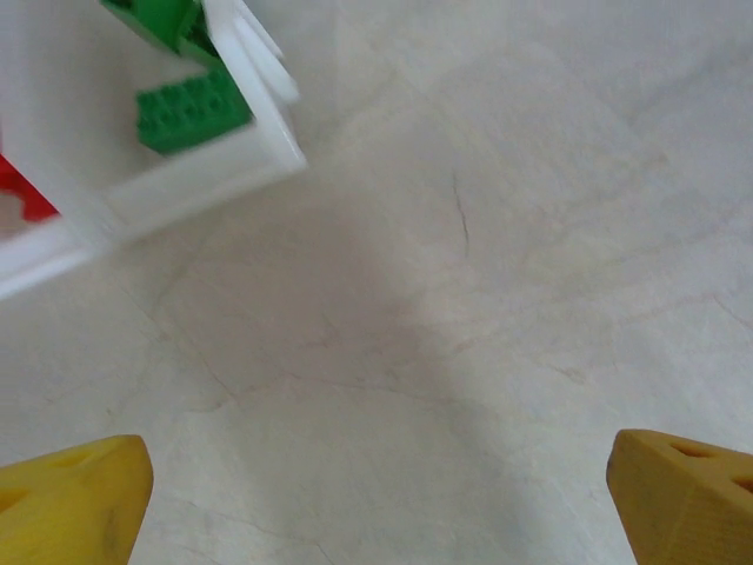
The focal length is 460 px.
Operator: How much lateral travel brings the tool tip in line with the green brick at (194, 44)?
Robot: Left by 10.3 centimetres
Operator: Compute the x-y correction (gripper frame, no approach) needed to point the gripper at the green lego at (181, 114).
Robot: Left by 10.9 centimetres, then up by 4.4 centimetres
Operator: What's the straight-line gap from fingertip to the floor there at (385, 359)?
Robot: 14.0 centimetres
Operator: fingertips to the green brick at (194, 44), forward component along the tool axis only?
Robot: 22.6 centimetres
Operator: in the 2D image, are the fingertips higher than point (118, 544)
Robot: Yes
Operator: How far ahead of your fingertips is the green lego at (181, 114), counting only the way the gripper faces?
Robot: 20.6 centimetres
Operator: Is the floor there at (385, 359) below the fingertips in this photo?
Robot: No
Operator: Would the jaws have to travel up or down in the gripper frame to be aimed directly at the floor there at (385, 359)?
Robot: Down
